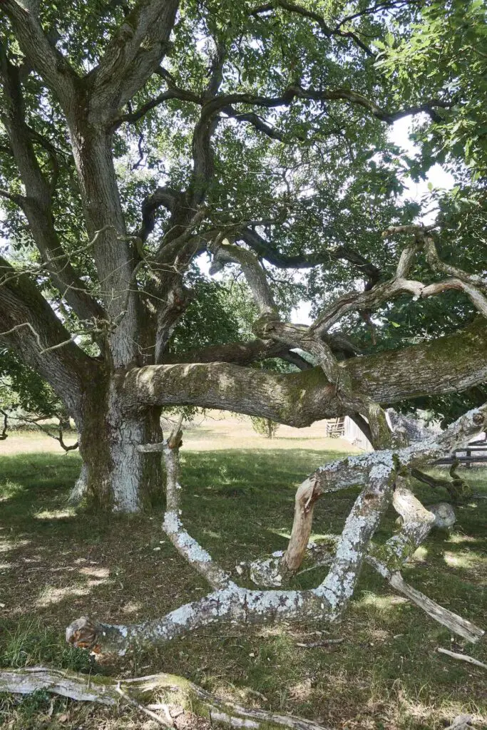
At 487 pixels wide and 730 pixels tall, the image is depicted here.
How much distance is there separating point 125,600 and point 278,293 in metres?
7.94

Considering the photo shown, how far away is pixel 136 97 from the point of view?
11664mm

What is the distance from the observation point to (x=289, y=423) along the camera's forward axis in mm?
6527

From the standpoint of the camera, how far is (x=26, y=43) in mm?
7172

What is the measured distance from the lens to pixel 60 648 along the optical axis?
14.1ft

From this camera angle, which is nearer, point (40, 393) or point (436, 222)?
point (436, 222)

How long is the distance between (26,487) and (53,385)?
355 centimetres

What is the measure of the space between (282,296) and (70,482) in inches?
281

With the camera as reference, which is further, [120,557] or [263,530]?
[263,530]

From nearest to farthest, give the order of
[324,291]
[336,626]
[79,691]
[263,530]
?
[79,691] → [336,626] → [263,530] → [324,291]

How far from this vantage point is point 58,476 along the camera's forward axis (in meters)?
12.6

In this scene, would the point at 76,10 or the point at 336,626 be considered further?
the point at 76,10

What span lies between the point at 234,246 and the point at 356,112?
5303 mm

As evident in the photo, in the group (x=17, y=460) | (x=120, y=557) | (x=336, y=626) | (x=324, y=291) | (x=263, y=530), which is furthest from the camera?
(x=17, y=460)

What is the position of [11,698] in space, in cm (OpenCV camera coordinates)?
(-178, 256, 356)

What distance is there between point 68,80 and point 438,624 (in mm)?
9519

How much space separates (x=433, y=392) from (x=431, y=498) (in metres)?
7.09

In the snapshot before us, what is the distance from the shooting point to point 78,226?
11852 millimetres

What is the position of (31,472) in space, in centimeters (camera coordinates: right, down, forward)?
(-598, 303, 1314)

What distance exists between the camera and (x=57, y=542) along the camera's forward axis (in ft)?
24.5

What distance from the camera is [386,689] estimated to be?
405 centimetres

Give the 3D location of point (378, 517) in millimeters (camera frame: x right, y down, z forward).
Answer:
(834, 946, 2877)
